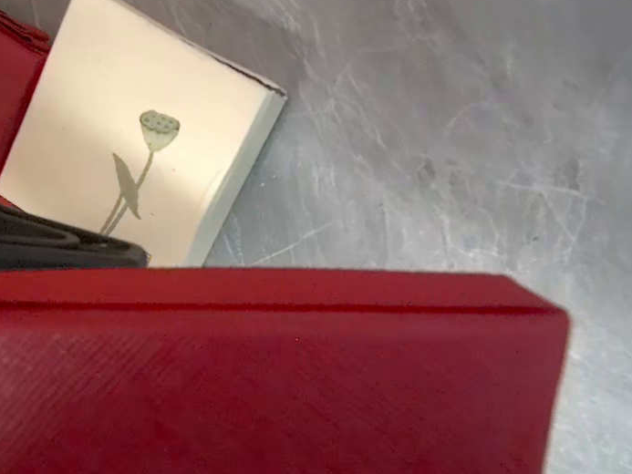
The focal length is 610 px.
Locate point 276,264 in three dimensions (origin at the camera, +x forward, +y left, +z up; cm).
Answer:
(26.4, 1.9, -1.2)

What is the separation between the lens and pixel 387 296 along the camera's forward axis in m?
0.08

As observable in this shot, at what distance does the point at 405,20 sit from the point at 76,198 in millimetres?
144

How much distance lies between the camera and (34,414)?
70 mm

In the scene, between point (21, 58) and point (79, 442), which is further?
point (21, 58)

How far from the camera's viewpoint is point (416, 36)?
0.826ft

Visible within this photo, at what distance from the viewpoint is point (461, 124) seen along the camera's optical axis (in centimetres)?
25.1

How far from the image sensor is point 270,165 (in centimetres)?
26.3

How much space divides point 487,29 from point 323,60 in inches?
2.44

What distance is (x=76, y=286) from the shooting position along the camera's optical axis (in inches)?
3.03

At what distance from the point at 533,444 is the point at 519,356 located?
0.01m

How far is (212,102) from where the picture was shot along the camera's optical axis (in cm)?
22.7

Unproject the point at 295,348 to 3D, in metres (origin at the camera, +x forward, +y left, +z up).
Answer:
(0.075, 0.003, -0.013)

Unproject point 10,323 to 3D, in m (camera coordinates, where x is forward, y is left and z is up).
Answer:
(0.069, 0.037, -0.010)

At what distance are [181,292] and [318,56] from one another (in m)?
0.20

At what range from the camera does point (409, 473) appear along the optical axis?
7.9 cm

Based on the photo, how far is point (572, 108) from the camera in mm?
245

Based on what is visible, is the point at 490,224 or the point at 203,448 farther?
the point at 490,224

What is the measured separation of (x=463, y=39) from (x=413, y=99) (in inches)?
1.05

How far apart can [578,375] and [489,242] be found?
58 millimetres

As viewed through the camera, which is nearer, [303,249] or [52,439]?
[52,439]
